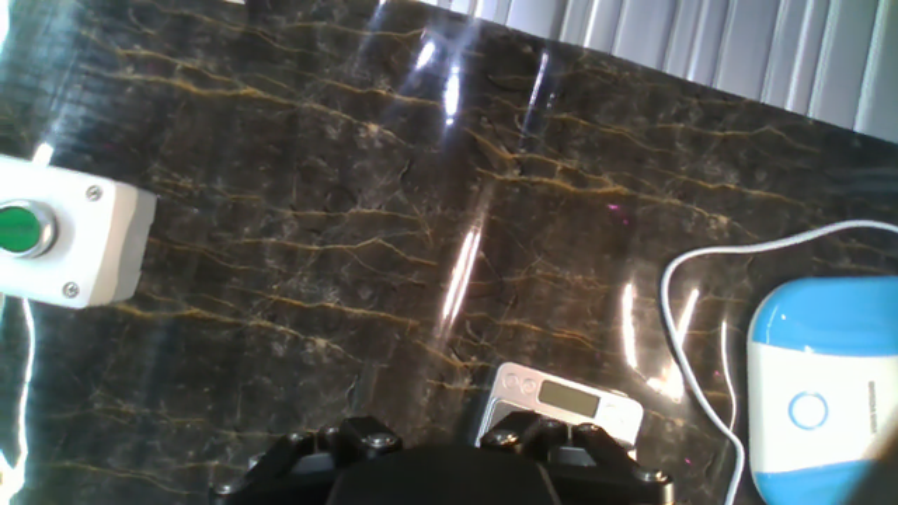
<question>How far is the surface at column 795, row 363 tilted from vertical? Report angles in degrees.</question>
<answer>77°</answer>
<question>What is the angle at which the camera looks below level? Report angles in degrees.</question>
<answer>82°</answer>
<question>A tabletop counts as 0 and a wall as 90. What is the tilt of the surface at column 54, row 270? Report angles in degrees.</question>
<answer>8°</answer>
